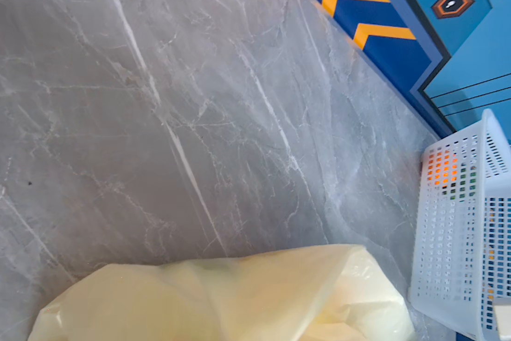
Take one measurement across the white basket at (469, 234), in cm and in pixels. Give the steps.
Physical size ≈ 31.6 cm
Edge pixels: (463, 333), (484, 112)
Size in the image = sqrt((484 - 463)^2 + (333 - 112)^2) = 222 px
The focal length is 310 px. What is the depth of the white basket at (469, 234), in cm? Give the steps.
Distance from the camera = focal length * physical size / size in the image = 310 * 31.6 / 222 = 44.1 cm
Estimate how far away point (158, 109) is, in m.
0.254
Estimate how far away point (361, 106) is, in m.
0.458
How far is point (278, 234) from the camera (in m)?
0.332
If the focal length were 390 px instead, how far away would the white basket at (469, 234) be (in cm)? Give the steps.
Distance from the camera = focal length * physical size / size in the image = 390 * 31.6 / 222 = 55.5 cm
